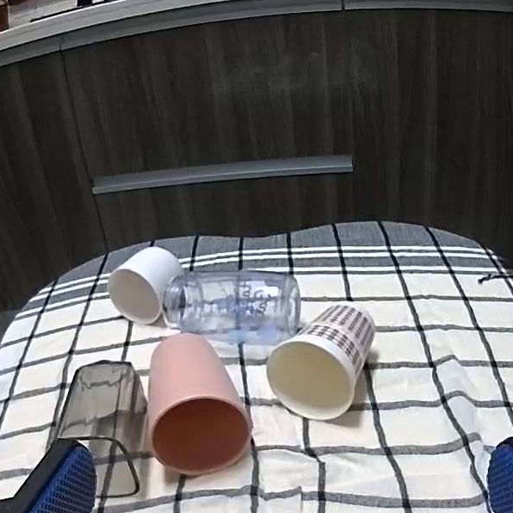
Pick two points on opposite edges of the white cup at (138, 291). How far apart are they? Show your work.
True span ≈ 8.5 cm
Opposite edges: (130, 319), (154, 245)
Apparent span = √((154 − 130)² + (319 − 245)²) = 78 px
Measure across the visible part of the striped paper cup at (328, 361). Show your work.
True span ≈ 7.0 cm
Opposite edges: (277, 345), (363, 373)
Apparent span = √((363 − 277)² + (373 − 345)²) = 90 px
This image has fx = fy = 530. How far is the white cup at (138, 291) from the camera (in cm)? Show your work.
Distance from the camera = focal length × true span / apparent span = 530 × 8.5 / 78 = 57.8 cm
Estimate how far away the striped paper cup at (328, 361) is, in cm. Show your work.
Distance from the camera = focal length × true span / apparent span = 530 × 7.0 / 90 = 41.2 cm
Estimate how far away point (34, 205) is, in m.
1.19
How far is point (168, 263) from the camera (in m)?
0.56
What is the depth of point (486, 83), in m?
0.99
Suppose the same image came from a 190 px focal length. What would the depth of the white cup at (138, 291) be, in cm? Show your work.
Distance from the camera = focal length × true span / apparent span = 190 × 8.5 / 78 = 20.7 cm
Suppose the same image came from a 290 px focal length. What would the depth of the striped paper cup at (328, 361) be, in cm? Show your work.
Distance from the camera = focal length × true span / apparent span = 290 × 7.0 / 90 = 22.6 cm
